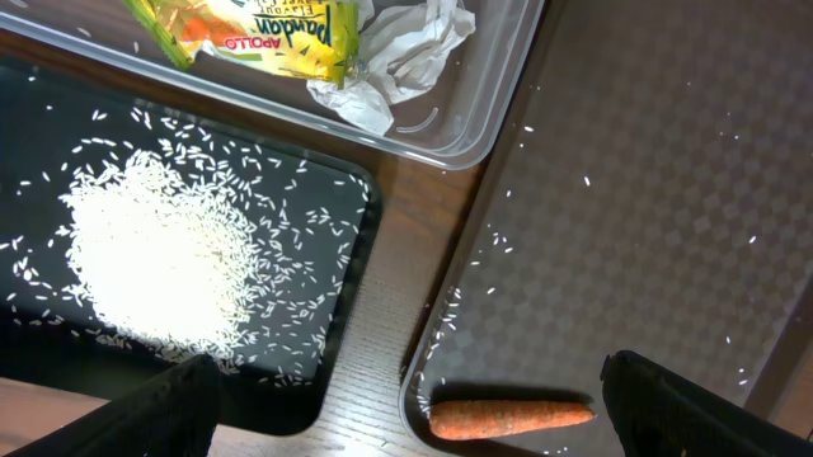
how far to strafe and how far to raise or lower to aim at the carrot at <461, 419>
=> Right: 1.6 inches; down: 7.5 inches
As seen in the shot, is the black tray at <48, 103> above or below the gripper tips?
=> Above
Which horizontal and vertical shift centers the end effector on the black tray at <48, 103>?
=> Left: 8.9 inches; up: 1.2 inches
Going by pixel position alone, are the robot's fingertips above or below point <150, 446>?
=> Above
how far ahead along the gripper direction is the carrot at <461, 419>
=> Around 5.6 inches
